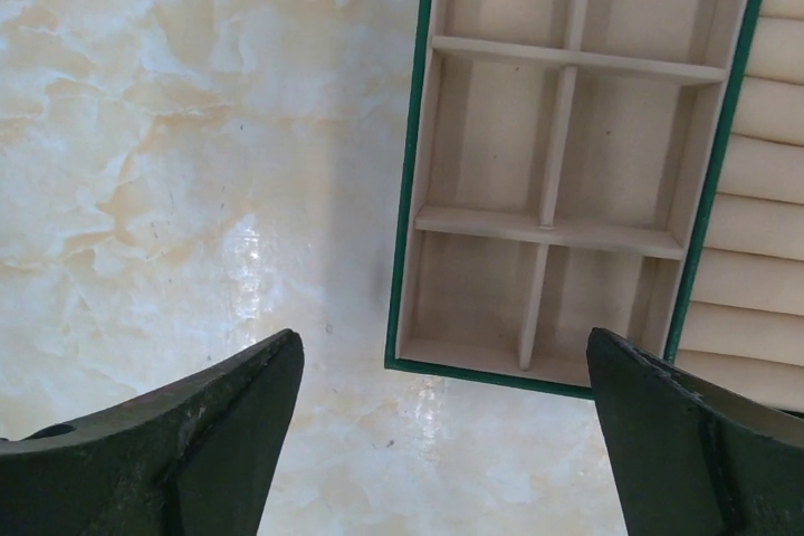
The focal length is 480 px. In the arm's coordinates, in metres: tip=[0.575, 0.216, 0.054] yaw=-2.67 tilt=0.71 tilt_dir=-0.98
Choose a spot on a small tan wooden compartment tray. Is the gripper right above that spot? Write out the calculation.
Small tan wooden compartment tray: at (573, 88)
Spot straight below the gripper: (452, 318)
Error right in the picture ≈ 0.038 m
Error up in the picture ≈ 0.076 m
Picture right, in the arm's axes = (cos(yaw), sin(yaw)) = (cos(-2.67), sin(-2.67)) = (-0.891, -0.454)
Picture up, in the arm's axes = (-sin(yaw), cos(yaw)) = (0.454, -0.891)
Move = error right × picture right + error up × picture up = 0.038 × (-0.891, -0.454) + 0.076 × (0.454, -0.891) = (0.001, -0.085) m
New position = tip + move = (0.575, 0.216) + (0.001, -0.085) = (0.576, 0.131) m
Length of the move = √(0.001² + (-0.085)²) = 0.085 m
Lined up (within 0.02 m)? 0.085 ≥ 0.02, so no
